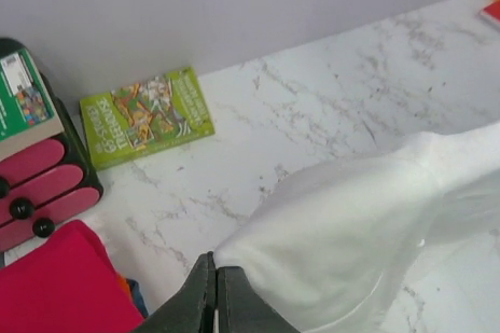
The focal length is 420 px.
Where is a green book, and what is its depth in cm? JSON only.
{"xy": [158, 113], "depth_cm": 67.8}
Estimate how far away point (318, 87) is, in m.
0.697
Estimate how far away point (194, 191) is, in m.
0.637
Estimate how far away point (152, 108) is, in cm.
68.3
